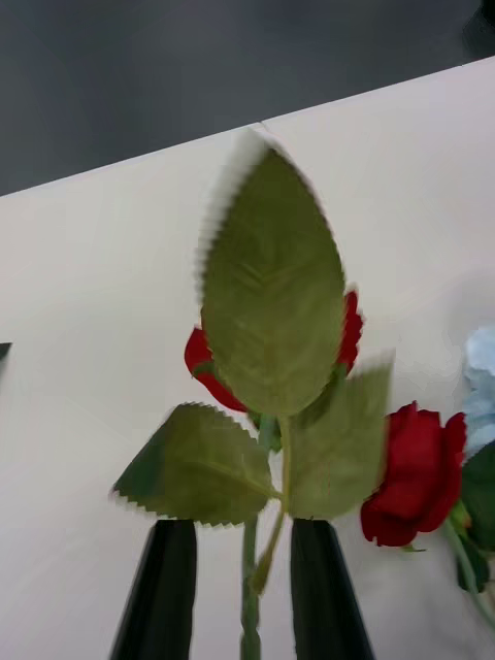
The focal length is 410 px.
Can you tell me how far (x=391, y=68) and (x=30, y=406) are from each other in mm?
1922

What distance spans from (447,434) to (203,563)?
7.04 inches

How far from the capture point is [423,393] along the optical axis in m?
0.32

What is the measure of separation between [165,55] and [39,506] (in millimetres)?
1779

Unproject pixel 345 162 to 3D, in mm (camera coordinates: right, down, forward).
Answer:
(101, -169, 404)

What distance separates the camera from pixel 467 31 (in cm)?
176.6

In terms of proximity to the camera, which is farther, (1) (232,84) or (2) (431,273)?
(1) (232,84)

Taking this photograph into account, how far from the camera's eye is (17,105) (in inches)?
55.75

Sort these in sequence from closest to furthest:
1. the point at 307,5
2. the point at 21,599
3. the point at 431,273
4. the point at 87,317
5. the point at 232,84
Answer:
1. the point at 21,599
2. the point at 87,317
3. the point at 431,273
4. the point at 232,84
5. the point at 307,5

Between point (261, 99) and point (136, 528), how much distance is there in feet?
5.31

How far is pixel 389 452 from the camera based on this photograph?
0.24 m

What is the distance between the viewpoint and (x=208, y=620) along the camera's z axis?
25.5 cm

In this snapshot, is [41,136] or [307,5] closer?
[41,136]

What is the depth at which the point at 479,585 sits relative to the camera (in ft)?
0.88

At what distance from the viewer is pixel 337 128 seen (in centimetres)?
42.0

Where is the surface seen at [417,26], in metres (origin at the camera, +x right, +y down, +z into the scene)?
(0.752, -1.336, 1.753)

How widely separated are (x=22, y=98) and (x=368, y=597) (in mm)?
1776

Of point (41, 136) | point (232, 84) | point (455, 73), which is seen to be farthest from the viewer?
point (232, 84)

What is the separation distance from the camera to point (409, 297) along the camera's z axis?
1.159ft

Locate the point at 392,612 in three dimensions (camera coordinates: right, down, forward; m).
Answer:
(0.097, 0.187, 0.265)

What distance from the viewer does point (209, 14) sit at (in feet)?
5.49

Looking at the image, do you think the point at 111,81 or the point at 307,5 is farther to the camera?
the point at 307,5

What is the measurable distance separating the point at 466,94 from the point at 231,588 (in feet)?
1.80
